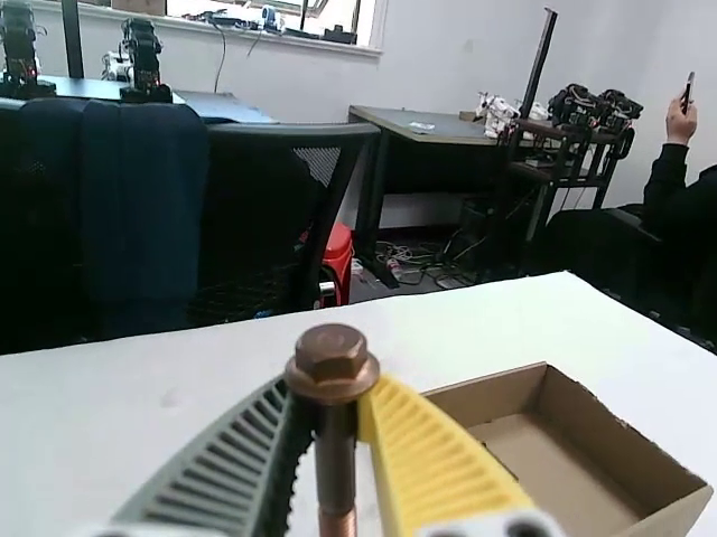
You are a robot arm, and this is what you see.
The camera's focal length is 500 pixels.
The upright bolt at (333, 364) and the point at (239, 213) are 0.656 m apart.
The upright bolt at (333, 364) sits 0.108 m from the camera.
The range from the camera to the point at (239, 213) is 0.733 m.
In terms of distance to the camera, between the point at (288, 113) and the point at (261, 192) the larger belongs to the point at (288, 113).
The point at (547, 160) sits 2.051 m from the camera.
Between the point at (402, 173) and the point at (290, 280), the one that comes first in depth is the point at (290, 280).
